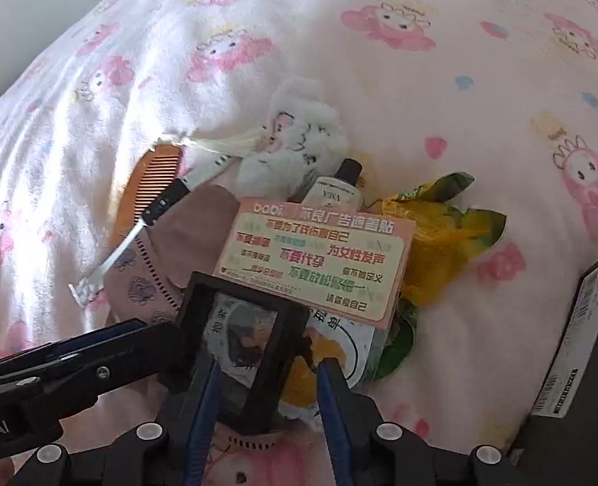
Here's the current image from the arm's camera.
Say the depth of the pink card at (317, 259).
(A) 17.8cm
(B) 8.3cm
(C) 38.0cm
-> A
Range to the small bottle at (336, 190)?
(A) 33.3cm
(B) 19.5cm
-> B
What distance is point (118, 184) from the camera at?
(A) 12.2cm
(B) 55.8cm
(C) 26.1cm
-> C
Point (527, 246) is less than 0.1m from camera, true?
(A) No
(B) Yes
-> A
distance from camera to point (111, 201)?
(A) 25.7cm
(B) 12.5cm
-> A
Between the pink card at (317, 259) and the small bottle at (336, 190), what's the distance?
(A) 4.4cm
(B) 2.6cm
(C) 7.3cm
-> A
